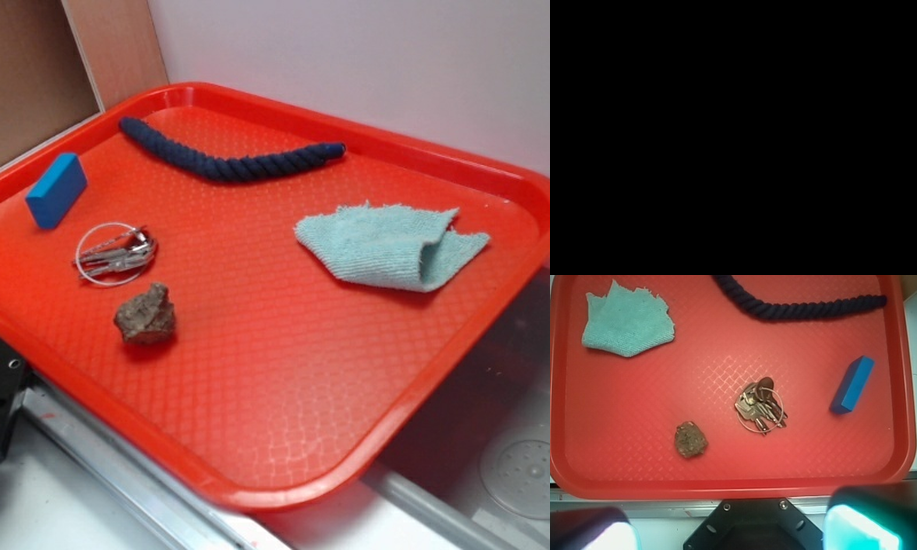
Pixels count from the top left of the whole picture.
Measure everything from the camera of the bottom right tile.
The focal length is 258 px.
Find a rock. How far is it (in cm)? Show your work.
Location: (690, 440)
Edge pixels: (681, 424), (697, 456)
Span in pixels = √((697 - 681)² + (456 - 424)²) = 36 px
True span ≈ 3.7 cm
Depth = focal length × true span / span in pixels = 258 × 3.7 / 36 = 26.5 cm
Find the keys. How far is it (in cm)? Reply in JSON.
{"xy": [761, 404], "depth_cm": 28.1}
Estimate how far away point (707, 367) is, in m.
0.289
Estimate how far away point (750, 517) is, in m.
0.266
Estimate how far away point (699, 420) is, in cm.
28.6
